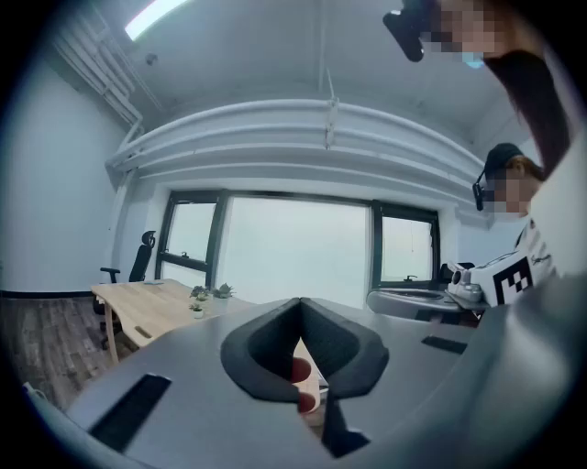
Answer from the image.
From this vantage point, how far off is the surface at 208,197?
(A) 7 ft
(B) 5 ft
(B)

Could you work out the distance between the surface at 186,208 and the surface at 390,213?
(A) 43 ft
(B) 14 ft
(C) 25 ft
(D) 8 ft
(D)

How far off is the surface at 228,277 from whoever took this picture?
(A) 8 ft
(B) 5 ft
(B)

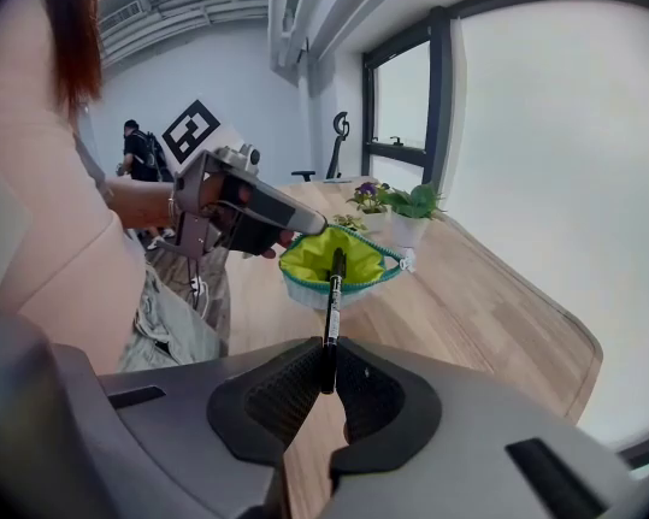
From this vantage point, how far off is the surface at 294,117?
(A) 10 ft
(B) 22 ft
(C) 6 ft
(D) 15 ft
(C)

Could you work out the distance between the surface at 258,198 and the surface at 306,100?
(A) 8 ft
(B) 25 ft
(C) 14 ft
(A)

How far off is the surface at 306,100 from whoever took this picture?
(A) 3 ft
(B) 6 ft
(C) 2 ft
(B)

